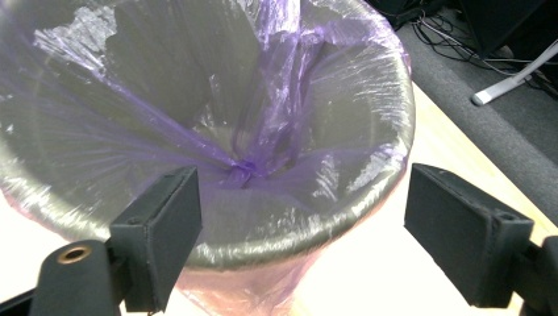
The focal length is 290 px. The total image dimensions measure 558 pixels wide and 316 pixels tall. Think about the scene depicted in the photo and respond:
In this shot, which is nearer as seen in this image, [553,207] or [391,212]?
[391,212]

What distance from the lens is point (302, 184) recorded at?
144mm

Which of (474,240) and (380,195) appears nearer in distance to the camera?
(474,240)

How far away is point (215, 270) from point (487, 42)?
6.243ft

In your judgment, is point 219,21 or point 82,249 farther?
point 219,21

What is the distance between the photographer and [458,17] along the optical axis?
1809 millimetres

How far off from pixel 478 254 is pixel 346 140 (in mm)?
101

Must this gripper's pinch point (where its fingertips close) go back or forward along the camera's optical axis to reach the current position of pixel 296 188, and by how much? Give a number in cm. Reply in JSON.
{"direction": "forward", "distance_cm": 3.0}

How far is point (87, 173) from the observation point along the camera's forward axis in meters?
0.122

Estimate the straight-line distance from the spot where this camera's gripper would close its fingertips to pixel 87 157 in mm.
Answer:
97

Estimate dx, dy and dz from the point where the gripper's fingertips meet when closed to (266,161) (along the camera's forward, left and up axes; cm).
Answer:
(15.1, 2.0, 0.4)

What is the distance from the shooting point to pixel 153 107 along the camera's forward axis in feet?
0.651

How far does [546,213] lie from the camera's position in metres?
1.216

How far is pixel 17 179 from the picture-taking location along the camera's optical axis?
10.6cm

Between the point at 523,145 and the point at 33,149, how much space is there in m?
1.816

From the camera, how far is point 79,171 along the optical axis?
0.120 metres

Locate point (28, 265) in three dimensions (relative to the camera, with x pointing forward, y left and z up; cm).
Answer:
(25.3, 22.2, -9.5)

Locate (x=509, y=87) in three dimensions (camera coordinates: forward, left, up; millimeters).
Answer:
(1528, -1246, 379)

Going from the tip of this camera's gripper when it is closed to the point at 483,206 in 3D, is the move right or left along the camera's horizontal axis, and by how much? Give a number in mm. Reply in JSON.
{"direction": "right", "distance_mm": 40}

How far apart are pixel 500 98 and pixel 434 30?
1.761ft

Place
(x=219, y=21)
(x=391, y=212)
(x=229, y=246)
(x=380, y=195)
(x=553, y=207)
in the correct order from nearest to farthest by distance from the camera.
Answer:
(x=229, y=246), (x=380, y=195), (x=219, y=21), (x=391, y=212), (x=553, y=207)

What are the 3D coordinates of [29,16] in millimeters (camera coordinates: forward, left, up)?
(148, 129, 73)

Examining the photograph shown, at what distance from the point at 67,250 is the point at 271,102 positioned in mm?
181

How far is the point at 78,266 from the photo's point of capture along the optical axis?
0.055 meters

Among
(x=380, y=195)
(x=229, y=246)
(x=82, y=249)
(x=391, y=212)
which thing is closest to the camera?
(x=82, y=249)

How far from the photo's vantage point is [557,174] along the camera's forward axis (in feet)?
4.378

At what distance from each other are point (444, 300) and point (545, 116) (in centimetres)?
177.7
